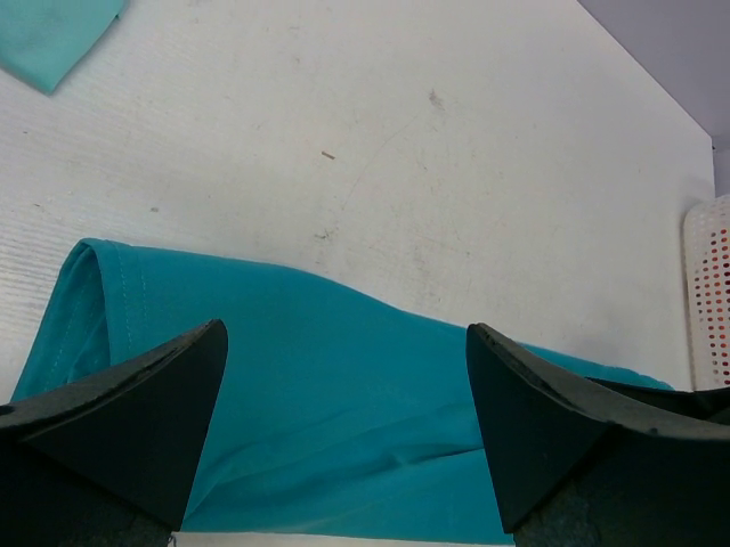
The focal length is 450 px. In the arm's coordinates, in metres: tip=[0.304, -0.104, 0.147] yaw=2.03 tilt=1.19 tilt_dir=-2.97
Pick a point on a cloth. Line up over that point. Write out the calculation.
Cloth: pixel (343, 433)
Spot straight below the gripper: (235, 346)
Gap right in the picture ~ 0.073 m
Gap up in the picture ~ -0.049 m
Picture right, in the arm's axes = (cos(yaw), sin(yaw)) = (cos(2.03), sin(2.03)) = (-0.443, 0.896)
Picture up, in the arm's axes = (-sin(yaw), cos(yaw)) = (-0.896, -0.443)
Move = gap right * picture right + gap up * picture up = 0.073 * (-0.443, 0.896) + (-0.049) * (-0.896, -0.443) = (0.012, 0.087) m
New position = tip + move = (0.304, -0.104) + (0.012, 0.087) = (0.316, -0.017) m
Length of the move = sqrt(0.012**2 + 0.087**2) = 0.088 m
Already lined up (within 0.02 m)? 0.088 >= 0.02, so no
